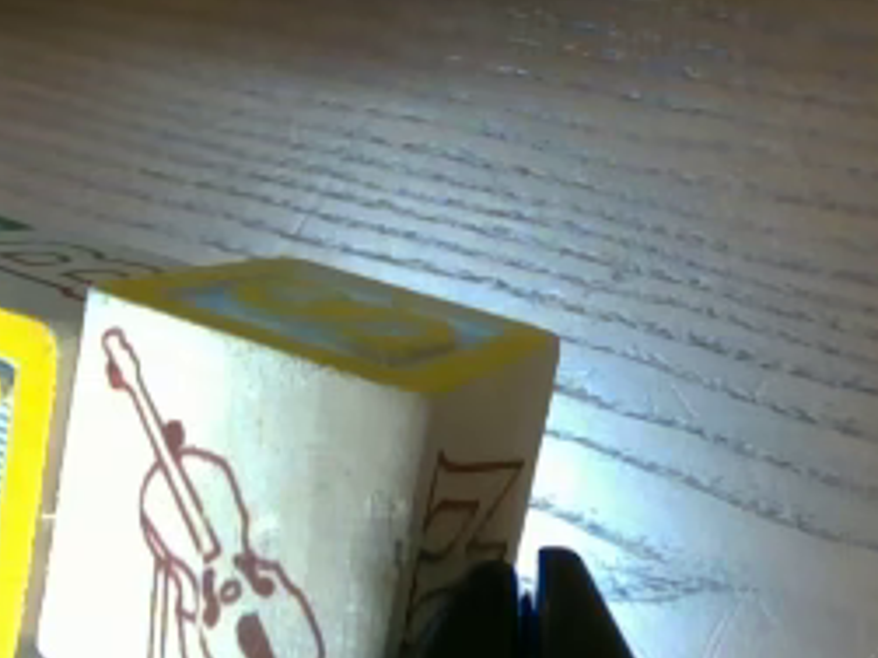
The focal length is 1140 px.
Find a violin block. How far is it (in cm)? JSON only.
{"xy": [313, 407], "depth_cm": 8.3}
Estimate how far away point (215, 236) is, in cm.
20.7
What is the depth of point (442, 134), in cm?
19.2
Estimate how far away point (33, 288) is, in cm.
10.0
